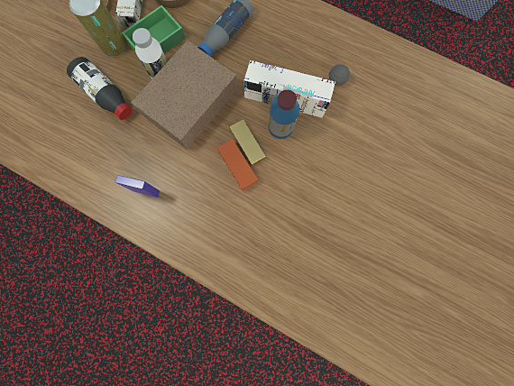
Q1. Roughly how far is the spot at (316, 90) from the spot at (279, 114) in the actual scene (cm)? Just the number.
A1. 9.3

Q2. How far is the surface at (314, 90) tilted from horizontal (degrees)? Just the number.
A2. 0

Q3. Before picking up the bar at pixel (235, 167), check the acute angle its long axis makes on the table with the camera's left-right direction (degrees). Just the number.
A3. 58

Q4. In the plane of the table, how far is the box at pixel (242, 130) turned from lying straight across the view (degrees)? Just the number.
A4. 60

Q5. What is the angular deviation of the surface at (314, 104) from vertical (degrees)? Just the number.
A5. 0

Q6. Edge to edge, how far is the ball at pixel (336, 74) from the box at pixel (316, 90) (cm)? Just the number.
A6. 2.6

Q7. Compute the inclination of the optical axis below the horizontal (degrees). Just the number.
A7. 81

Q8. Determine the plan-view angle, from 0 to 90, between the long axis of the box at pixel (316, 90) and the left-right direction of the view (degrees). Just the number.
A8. 16

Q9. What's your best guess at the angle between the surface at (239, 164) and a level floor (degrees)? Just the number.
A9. 0

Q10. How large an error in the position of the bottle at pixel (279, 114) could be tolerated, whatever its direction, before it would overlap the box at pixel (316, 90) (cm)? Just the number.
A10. 1.4

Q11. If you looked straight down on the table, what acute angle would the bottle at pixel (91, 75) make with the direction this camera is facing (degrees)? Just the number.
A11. 51

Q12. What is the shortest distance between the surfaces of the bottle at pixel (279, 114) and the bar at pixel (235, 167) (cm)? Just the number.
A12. 7.0

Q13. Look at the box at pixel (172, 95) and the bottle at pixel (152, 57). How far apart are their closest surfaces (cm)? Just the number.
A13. 0.9

